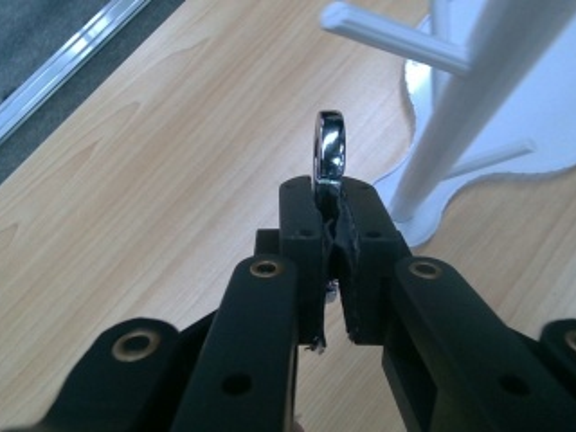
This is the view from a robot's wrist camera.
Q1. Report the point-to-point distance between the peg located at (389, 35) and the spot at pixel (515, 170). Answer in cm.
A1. 23.4

